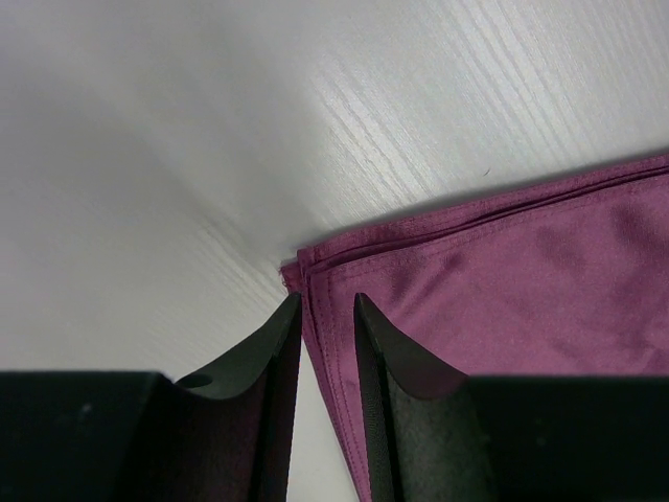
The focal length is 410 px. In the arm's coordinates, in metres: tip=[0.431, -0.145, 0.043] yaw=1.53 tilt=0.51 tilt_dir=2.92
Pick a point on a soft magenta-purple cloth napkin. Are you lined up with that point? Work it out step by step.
Soft magenta-purple cloth napkin: at (541, 279)
Going straight down, the gripper lands at: (320, 271)
Error right in the picture ≈ 0.102 m
Error up in the picture ≈ -0.009 m
Picture right, in the arm's axes = (cos(yaw), sin(yaw)) = (cos(1.53), sin(1.53)) = (0.041, 0.999)
Picture up, in the arm's axes = (-sin(yaw), cos(yaw)) = (-0.999, 0.041)
Move = error right × picture right + error up × picture up = 0.102 × (0.041, 0.999) + (-0.009) × (-0.999, 0.041) = (0.013, 0.102) m
Goal = tip + move = (0.431, -0.145) + (0.013, 0.102) = (0.444, -0.043) m
Length of the move = √(0.013² + 0.102²) = 0.103 m
Lined up (within 0.02 m)? 0.103 ≥ 0.02, so no
